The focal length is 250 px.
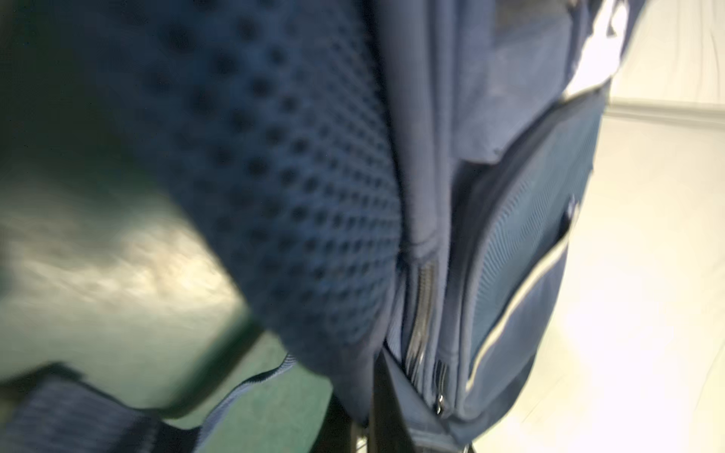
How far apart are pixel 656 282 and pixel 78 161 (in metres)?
0.851

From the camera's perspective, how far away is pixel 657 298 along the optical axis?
1.721 feet

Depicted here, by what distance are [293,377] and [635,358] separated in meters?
0.725

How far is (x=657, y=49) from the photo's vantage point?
472 mm

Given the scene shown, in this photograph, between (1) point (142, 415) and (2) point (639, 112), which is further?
(2) point (639, 112)

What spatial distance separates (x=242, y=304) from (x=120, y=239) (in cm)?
6.0

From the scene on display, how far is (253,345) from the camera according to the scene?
0.485ft

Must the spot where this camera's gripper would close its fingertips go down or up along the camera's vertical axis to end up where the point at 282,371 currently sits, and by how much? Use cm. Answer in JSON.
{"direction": "down", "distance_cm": 4.5}

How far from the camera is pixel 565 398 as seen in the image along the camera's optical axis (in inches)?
22.75

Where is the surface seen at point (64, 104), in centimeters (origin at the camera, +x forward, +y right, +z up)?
(7.1, -8.3, 3.0)

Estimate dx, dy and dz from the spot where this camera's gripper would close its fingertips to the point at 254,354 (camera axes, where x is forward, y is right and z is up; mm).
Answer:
(57, -62, -24)

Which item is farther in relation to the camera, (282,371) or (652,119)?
(652,119)

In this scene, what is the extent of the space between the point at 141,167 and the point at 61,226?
0.028 meters

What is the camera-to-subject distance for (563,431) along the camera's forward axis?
0.568m

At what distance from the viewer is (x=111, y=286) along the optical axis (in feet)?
0.307

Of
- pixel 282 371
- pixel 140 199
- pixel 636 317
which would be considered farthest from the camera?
pixel 636 317

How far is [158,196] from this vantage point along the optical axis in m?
0.093

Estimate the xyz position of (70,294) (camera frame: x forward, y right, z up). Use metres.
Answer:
(0.087, -0.099, -0.024)

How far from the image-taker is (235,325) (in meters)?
0.135

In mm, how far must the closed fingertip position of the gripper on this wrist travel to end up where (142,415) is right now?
110

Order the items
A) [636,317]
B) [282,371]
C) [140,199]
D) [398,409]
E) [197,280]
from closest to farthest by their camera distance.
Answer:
[398,409] → [140,199] → [197,280] → [282,371] → [636,317]

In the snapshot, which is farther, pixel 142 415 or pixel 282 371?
pixel 282 371

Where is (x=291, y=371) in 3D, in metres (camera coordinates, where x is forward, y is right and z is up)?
(0.180, -0.048, -0.101)

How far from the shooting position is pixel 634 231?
567 mm

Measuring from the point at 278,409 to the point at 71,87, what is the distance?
0.203m

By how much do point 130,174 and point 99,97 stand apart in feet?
0.072

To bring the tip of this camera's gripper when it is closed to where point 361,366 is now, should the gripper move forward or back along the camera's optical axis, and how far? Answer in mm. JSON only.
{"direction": "back", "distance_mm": 20}
